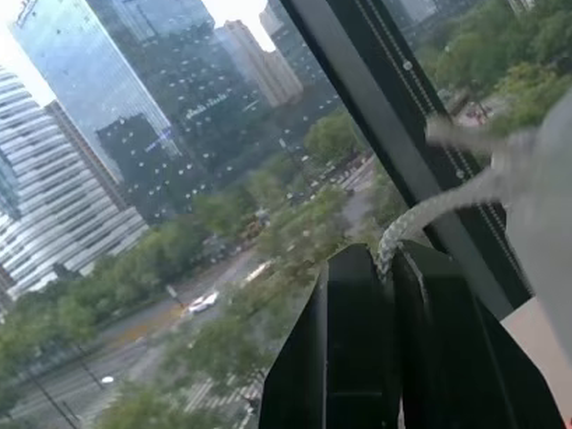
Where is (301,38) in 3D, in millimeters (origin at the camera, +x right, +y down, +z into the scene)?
(24, -261, 814)

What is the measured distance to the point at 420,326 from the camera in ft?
0.234

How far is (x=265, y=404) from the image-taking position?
0.220 feet

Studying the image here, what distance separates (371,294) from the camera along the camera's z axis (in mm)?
76

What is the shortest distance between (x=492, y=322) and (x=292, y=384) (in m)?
0.028

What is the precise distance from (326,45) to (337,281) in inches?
30.96

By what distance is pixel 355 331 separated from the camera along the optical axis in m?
0.070

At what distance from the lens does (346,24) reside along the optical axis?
30.68 inches

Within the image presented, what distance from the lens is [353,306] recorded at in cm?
7.4

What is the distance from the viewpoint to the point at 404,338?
2.96 inches

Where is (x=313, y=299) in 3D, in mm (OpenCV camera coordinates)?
(4, 13, 81)

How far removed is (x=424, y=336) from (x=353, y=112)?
798mm

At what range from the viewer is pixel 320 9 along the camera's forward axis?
780 mm

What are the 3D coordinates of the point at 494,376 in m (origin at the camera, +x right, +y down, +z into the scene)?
(0.025, 0.019, 0.064)

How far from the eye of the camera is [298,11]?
2.645 feet
